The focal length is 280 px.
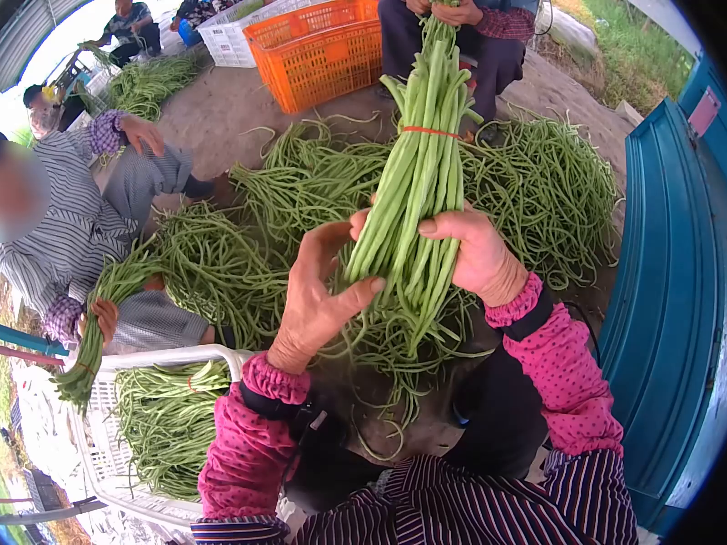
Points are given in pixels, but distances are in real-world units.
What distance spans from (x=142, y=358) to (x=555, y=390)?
2.360 feet

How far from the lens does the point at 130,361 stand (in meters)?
0.456

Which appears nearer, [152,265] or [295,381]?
[295,381]

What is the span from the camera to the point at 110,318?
345mm

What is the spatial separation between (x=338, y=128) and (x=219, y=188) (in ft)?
1.606

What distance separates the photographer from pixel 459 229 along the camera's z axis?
0.714 feet

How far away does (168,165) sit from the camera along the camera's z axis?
0.624 meters

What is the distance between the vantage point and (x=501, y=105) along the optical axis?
3.025ft

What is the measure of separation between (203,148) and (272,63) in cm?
52.7

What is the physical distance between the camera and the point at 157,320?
0.492 m

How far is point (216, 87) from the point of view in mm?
1102

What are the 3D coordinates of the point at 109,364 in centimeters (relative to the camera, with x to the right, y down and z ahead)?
(-66.7, 25.8, 48.1)

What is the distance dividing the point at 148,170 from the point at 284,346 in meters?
0.700

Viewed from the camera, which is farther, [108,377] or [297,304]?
[108,377]

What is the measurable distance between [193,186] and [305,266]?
2.722 ft

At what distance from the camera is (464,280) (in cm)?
26.6

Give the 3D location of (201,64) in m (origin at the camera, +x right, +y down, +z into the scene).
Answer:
(-1.040, -1.410, 1.245)

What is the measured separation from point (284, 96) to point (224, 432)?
3.448ft

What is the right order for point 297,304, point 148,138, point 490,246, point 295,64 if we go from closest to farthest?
point 490,246 < point 297,304 < point 148,138 < point 295,64

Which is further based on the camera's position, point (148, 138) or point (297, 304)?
point (148, 138)

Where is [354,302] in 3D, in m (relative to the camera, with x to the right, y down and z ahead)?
(-0.008, 0.026, 0.240)

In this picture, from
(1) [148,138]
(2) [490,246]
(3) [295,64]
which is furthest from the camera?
(3) [295,64]

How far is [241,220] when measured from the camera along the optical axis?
0.841m
